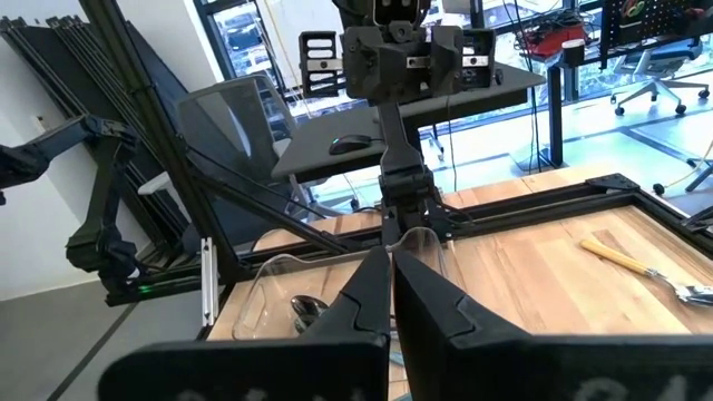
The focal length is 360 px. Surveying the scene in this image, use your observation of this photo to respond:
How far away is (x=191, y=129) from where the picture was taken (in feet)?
5.998

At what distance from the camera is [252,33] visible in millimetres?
3156

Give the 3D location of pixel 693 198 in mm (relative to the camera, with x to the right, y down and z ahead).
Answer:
(1685, -6, 1826)

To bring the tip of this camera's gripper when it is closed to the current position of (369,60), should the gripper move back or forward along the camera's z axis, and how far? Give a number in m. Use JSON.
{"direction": "forward", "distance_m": 0.207}

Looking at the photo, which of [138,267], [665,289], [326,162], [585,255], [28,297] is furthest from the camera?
[28,297]

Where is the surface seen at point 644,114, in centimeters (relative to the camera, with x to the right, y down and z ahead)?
(228.1, -69.8, 290.1)

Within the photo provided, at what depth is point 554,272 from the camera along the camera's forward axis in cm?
50.9

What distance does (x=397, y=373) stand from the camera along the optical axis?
429mm

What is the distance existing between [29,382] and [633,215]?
8.541 ft

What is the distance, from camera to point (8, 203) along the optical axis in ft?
7.707

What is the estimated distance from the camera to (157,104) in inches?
21.71

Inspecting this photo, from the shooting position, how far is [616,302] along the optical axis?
438 mm

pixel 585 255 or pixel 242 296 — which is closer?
pixel 585 255

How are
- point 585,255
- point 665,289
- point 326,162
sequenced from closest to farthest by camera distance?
point 665,289, point 585,255, point 326,162

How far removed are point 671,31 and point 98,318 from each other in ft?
11.742

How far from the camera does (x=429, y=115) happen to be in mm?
954

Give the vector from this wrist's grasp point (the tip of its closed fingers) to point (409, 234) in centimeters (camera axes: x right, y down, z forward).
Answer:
(6.4, 3.7, 47.9)

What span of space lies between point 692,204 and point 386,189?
6.572 feet

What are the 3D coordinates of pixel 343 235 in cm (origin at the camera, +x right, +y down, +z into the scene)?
(-3.9, 7.0, 71.6)

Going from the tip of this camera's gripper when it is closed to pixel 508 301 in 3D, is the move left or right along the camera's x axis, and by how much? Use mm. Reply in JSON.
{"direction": "right", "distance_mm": 184}

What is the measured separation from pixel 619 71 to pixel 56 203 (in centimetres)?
443.8

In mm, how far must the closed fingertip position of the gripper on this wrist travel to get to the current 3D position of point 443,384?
49

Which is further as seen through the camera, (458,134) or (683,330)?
(458,134)

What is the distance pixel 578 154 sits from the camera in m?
2.585

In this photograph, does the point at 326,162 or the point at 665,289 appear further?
the point at 326,162

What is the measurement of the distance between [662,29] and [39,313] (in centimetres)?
408.3

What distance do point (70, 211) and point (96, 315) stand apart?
737 millimetres
